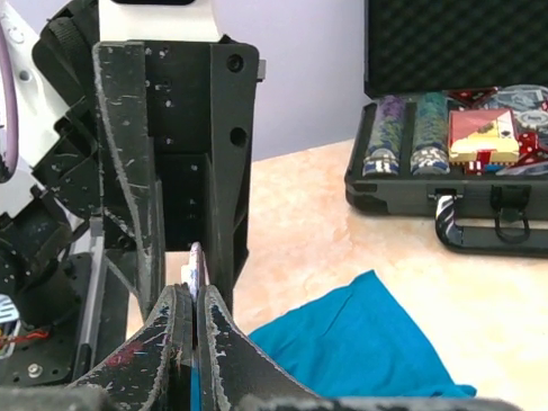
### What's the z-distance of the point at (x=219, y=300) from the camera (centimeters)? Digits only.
12.4

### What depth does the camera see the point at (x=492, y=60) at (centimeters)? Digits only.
67.2

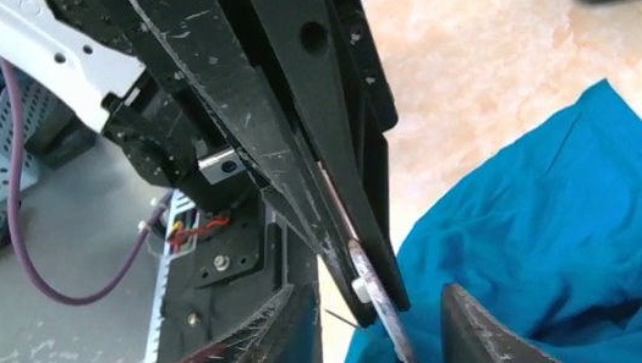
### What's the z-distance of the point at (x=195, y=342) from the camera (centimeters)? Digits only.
44.0

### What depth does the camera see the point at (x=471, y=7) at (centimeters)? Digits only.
53.8

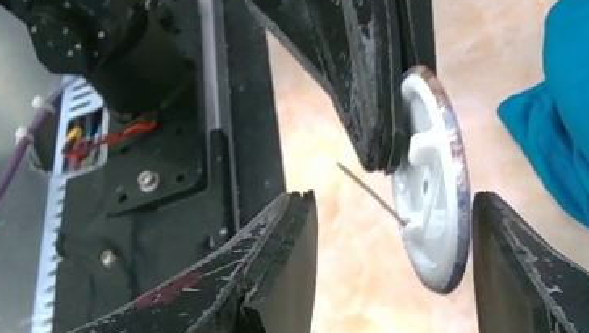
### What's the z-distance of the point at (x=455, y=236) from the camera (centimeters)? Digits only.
11.7

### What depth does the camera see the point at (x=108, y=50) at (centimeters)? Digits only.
44.4

